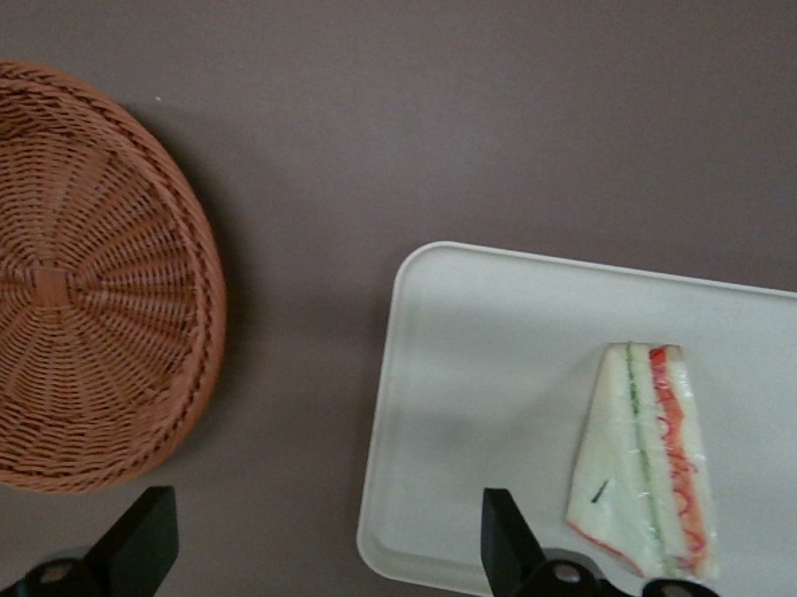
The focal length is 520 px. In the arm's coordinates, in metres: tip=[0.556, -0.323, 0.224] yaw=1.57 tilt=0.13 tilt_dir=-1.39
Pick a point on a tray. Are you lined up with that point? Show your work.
Tray: pixel (476, 348)
Going straight down, the gripper lands at: (390, 346)
Offset right in the picture ~ 0.060 m
Offset up in the picture ~ -0.002 m
Picture right, in the arm's axes = (cos(yaw), sin(yaw)) = (cos(1.57), sin(1.57)) = (0.001, 1.000)
Picture up, in the arm's axes = (-sin(yaw), cos(yaw)) = (-1.000, 0.001)
Move = offset right * picture right + offset up * picture up = 0.060 * (0.001, 1.000) + (-0.002) * (-1.000, 0.001) = (0.002, 0.060) m
Goal = tip + move = (0.556, -0.323) + (0.002, 0.060) = (0.558, -0.263) m
Length of the move = sqrt(0.002**2 + 0.060**2) = 0.060 m
Lined up (within 0.02 m)? 0.060 >= 0.02, so no
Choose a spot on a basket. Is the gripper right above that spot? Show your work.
Basket: pixel (67, 281)
Going straight down, the gripper lands at: (390, 346)
Offset right in the picture ~ -0.238 m
Offset up in the picture ~ 0.047 m
Picture right, in the arm's axes = (cos(yaw), sin(yaw)) = (cos(1.57), sin(1.57)) = (0.001, 1.000)
Picture up, in the arm's axes = (-sin(yaw), cos(yaw)) = (-1.000, 0.001)
Move = offset right * picture right + offset up * picture up = -0.238 * (0.001, 1.000) + 0.047 * (-1.000, 0.001) = (-0.047, -0.238) m
Goal = tip + move = (0.556, -0.323) + (-0.047, -0.238) = (0.509, -0.561) m
Length of the move = sqrt((-0.047)**2 + (-0.238)**2) = 0.243 m
Lined up (within 0.02 m)? 0.243 >= 0.02, so no
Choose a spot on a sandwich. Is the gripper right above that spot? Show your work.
Sandwich: pixel (643, 462)
Going straight down, the gripper lands at: (390, 346)
Offset right in the picture ~ 0.156 m
Offset up in the picture ~ -0.056 m
Picture right, in the arm's axes = (cos(yaw), sin(yaw)) = (cos(1.57), sin(1.57)) = (0.001, 1.000)
Picture up, in the arm's axes = (-sin(yaw), cos(yaw)) = (-1.000, 0.001)
Move = offset right * picture right + offset up * picture up = 0.156 * (0.001, 1.000) + (-0.056) * (-1.000, 0.001) = (0.056, 0.156) m
Goal = tip + move = (0.556, -0.323) + (0.056, 0.156) = (0.612, -0.167) m
Length of the move = sqrt(0.056**2 + 0.156**2) = 0.166 m
Lined up (within 0.02 m)? 0.166 >= 0.02, so no
